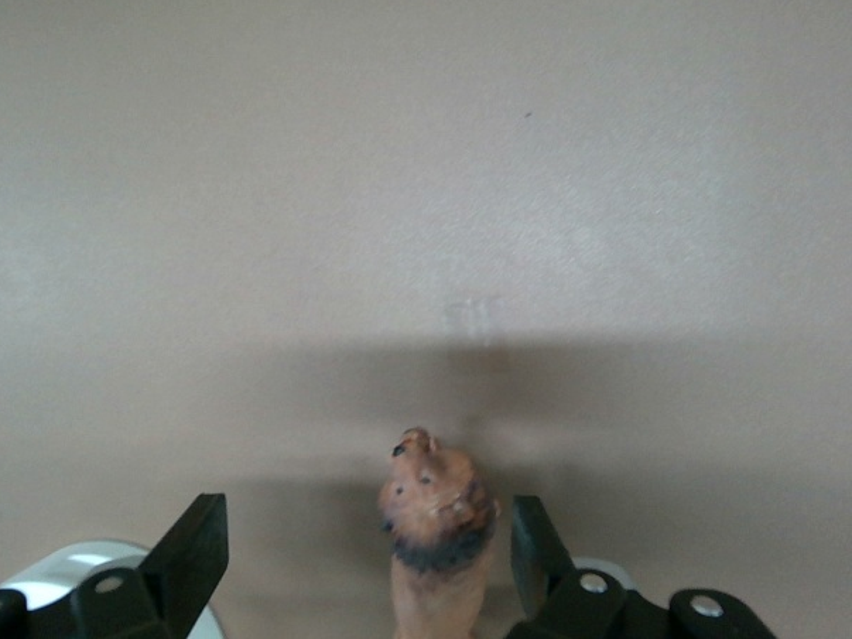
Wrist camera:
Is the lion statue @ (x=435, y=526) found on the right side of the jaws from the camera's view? yes
